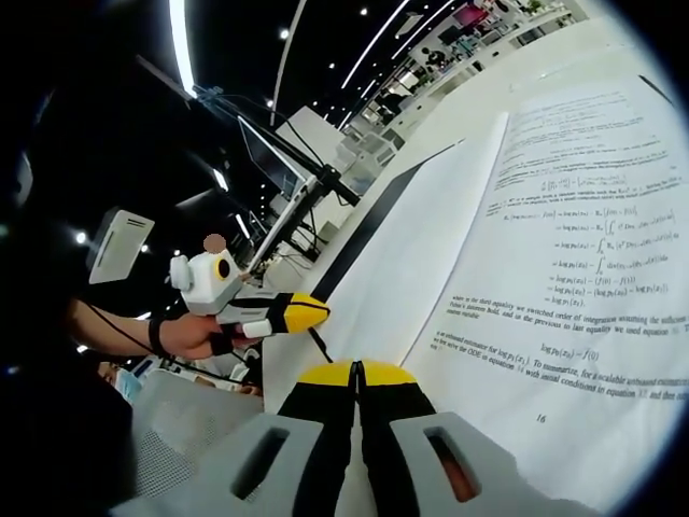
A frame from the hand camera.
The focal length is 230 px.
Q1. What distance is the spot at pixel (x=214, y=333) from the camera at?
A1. 9.6 in

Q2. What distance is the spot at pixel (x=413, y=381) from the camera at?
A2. 3.3 in

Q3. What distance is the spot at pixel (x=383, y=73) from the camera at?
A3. 163.0 in

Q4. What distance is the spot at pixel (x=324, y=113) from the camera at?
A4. 181.3 in

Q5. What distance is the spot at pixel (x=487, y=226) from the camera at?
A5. 4.7 in

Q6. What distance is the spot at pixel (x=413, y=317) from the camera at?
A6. 5.0 in

